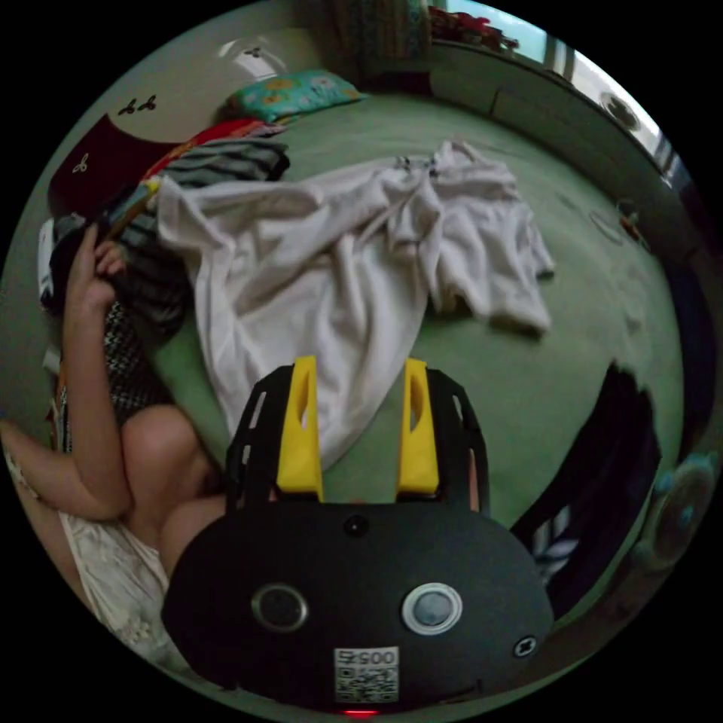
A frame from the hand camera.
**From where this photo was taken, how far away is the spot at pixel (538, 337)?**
24 cm.

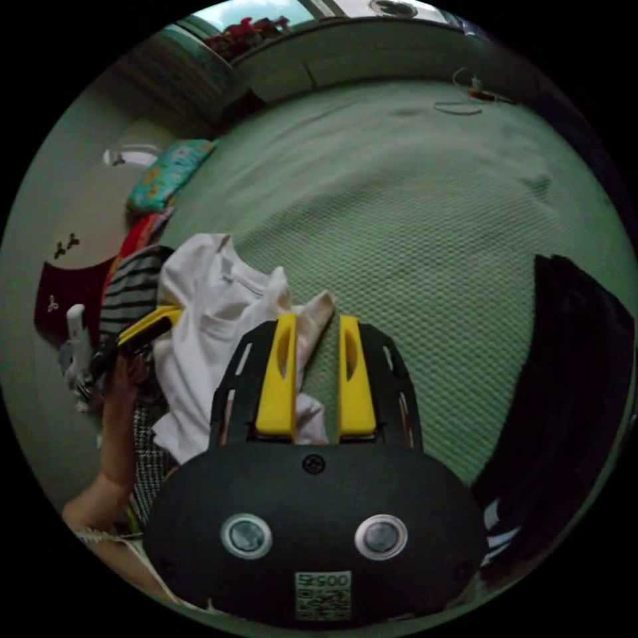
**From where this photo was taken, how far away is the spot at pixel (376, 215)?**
23 cm.

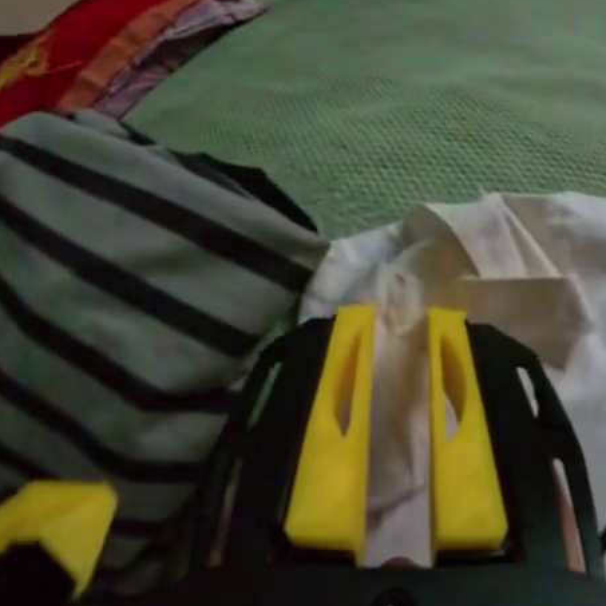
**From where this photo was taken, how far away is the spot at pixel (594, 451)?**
16 cm.

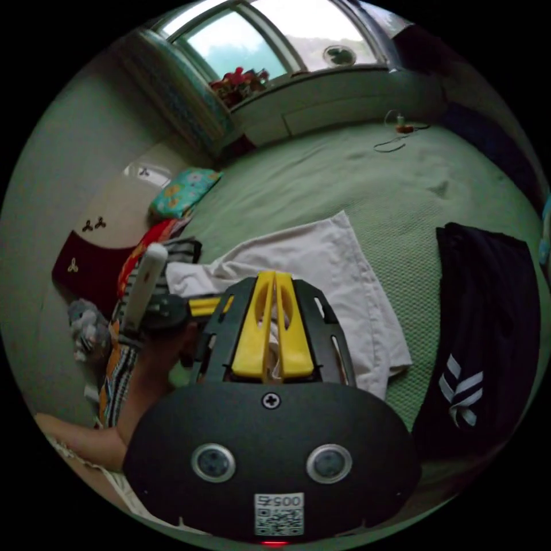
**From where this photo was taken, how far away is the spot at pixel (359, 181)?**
44 cm.

